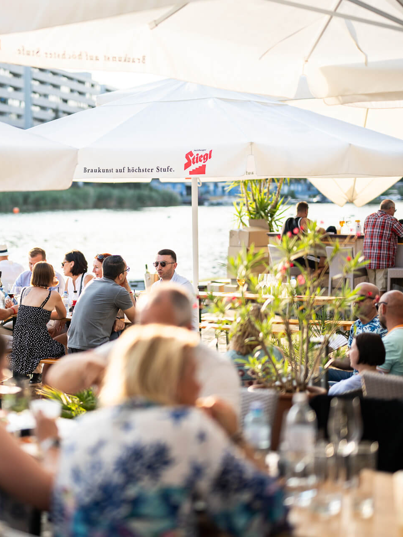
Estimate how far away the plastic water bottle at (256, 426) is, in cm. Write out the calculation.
Edge pixels: (257, 400), (257, 450)
True size ≈ 16.0 cm
Size in the image = 450 - 400 = 50 px
Focal length ≈ 790 px
Depth = focal length · true size / size in the image = 790 · 16.0 / 50 = 252.8 cm
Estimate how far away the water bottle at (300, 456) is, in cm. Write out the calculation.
Edge pixels: (299, 392), (297, 506)
True size ≈ 34.7 cm
Size in the image = √((299 - 297)² + (506 - 392)²) = 114 px
Depth = focal length · true size / size in the image = 790 · 34.7 / 114 = 240.5 cm
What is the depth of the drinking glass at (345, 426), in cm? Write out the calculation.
Edge pixels: (344, 399), (343, 456)
True size ≈ 18.1 cm
Size in the image = √((344 - 343)² + (456 - 399)²) = 57 px
Depth = focal length · true size / size in the image = 790 · 18.1 / 57 = 250.9 cm
